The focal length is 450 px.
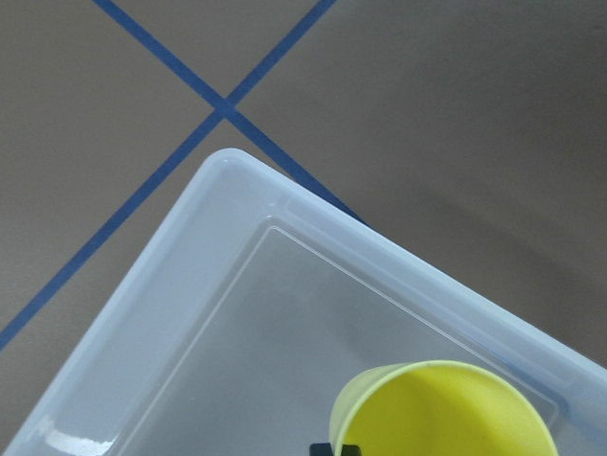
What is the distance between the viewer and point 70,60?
0.34 metres

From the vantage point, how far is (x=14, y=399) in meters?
0.30

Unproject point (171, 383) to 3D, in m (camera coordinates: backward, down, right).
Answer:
(-0.286, 0.100, -0.085)

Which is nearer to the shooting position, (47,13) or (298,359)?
(298,359)

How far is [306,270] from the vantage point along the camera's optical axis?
0.29 m

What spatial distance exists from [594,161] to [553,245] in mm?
61

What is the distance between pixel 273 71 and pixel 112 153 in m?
0.13

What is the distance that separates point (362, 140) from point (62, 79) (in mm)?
233

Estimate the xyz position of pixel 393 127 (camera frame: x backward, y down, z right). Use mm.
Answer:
(-301, -68, 60)

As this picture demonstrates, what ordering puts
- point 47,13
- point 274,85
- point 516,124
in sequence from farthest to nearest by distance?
point 47,13
point 274,85
point 516,124

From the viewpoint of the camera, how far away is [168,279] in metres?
0.23

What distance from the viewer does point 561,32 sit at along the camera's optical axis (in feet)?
0.98

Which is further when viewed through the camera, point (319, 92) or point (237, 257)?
point (319, 92)

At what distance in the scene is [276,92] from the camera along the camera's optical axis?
0.32m

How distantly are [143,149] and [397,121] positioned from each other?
0.593 feet

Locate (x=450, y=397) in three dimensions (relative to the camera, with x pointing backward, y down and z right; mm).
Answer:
(-224, 85, 74)

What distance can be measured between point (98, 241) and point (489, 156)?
271mm

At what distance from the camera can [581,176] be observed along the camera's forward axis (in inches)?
11.03

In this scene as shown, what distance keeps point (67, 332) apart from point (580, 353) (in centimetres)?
32.6

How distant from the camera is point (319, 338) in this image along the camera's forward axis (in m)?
0.28

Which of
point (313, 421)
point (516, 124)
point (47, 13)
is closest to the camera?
point (313, 421)

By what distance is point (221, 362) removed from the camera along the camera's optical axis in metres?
0.28

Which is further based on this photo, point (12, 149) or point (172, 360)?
point (12, 149)
